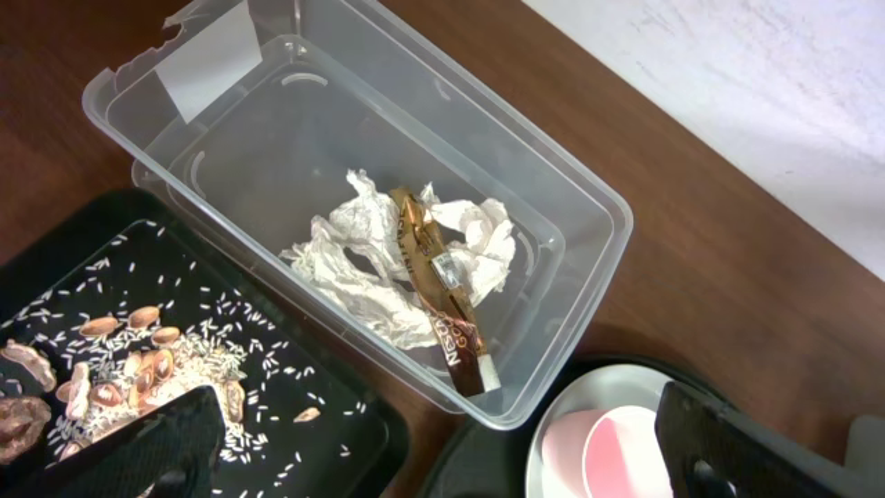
Query: How far must you still advance to be level with the pale plate near (x=616, y=386)?
a) 119 millimetres b) 814 millimetres c) 225 millimetres d) 428 millimetres
Result: c)
Query: how far do I still have to push forward to be even with the black tray near (x=351, y=444)
a) 42 millimetres b) 312 millimetres c) 82 millimetres d) 160 millimetres
Result: d)
Query: Would the gripper have to move left or right to meet the black tray near (x=351, y=444)?
a) left b) right
Result: a)
Query: Does the pale plate near (x=616, y=386) appear on the right-hand side relative to the gripper?
a) No b) Yes
Result: b)
